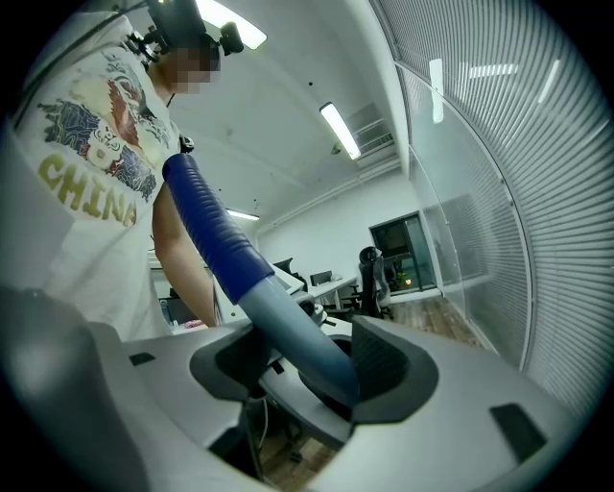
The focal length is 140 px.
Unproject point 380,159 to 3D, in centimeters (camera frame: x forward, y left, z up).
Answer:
(290.4, -164.3, 204.5)

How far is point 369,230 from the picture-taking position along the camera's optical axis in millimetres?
3463

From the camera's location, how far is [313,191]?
4.120m

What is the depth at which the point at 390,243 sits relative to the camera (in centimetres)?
338.2

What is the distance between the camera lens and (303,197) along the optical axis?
4298mm

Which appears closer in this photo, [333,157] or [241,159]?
[241,159]

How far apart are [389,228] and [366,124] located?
8.169 ft

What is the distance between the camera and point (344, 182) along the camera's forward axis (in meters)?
3.462

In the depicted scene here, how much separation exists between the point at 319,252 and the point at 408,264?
2.370m

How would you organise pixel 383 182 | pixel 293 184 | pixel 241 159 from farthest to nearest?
pixel 293 184 > pixel 383 182 > pixel 241 159

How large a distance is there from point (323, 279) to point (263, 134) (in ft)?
11.031

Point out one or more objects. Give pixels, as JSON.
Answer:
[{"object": "blue grip", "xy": [207, 225]}, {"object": "white printed shirt", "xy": [86, 183]}]

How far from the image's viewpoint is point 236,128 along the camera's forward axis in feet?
6.580

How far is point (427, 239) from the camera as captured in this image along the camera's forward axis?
9.423 feet

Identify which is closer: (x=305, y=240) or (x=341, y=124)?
(x=341, y=124)

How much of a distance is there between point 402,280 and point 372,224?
1616 millimetres

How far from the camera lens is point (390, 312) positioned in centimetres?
247.0

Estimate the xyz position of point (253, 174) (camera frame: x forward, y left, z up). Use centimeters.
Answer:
(321.9, 138.5, 179.5)
